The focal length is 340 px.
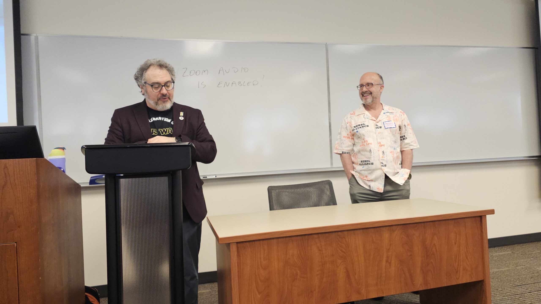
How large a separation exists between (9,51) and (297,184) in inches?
89.8

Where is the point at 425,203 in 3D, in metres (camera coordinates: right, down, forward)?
(0.89, 0.30, 1.95)

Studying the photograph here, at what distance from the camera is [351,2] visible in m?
3.16

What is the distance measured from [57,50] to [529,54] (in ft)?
14.4

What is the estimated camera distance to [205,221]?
2805 mm

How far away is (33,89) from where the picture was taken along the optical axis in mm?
2543

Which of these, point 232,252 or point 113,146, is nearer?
point 113,146

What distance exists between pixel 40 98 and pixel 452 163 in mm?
3625

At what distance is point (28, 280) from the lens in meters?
0.89

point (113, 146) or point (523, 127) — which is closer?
point (113, 146)

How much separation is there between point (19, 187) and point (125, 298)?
484mm

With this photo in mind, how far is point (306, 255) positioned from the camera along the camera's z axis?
142 centimetres

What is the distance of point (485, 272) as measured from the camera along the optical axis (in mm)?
1628

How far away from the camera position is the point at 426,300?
2.03 m

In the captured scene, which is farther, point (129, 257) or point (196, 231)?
point (196, 231)

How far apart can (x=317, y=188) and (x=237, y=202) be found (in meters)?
0.91

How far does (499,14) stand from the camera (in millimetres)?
3469

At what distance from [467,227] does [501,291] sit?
42.5 inches

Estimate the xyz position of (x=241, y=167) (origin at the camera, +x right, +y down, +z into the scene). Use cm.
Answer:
(-25, 13, 289)

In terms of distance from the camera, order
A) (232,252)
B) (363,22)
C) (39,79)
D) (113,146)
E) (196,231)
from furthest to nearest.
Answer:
(363,22), (39,79), (196,231), (232,252), (113,146)

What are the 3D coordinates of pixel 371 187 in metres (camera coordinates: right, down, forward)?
(0.68, 0.24, 2.30)

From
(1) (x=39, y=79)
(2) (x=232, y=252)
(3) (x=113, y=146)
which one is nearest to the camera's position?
(3) (x=113, y=146)

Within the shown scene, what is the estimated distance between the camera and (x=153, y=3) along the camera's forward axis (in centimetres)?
277
